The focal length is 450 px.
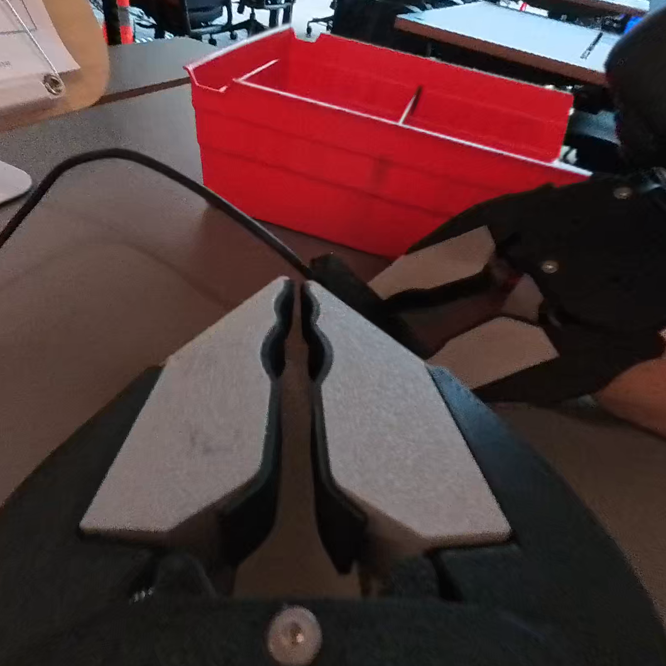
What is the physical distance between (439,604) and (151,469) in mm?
47

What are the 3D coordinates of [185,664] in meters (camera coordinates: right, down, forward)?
(-0.016, 0.035, 0.047)

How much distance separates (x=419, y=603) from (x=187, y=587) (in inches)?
1.13

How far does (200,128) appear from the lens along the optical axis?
314 millimetres

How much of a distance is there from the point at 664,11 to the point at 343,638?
0.516ft

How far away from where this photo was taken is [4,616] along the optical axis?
53 mm

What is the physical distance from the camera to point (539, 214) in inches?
7.94

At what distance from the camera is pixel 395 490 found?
71mm

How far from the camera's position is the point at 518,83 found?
423mm

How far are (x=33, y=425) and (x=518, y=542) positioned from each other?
21.2 centimetres

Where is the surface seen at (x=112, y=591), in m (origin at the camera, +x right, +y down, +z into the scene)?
(-0.029, 0.033, 0.056)

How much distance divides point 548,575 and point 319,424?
40 millimetres

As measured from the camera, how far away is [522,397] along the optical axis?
180 millimetres

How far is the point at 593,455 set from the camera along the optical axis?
0.257 meters

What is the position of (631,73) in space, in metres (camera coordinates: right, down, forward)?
(0.076, -0.067, 0.122)

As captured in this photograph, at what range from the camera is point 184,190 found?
0.374m

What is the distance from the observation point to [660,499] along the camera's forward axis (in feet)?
0.805

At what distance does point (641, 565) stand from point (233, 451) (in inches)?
8.85
